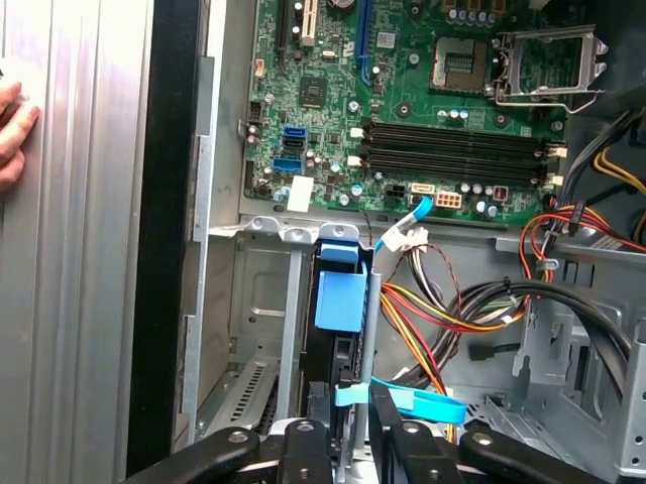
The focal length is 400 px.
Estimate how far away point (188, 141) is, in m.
0.158
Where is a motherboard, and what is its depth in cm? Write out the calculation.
Position in the image: (389, 103)
Opposite edges: (250, 94), (567, 115)
Apparent size = √((567 − 250)² + (115 − 94)²) = 318 px
Physical size ≈ 24.3 cm
Depth = focal length × physical size / apparent size = 400 × 24.3 / 318 = 30.6 cm
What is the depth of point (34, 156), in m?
0.335
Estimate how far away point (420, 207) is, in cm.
26.5
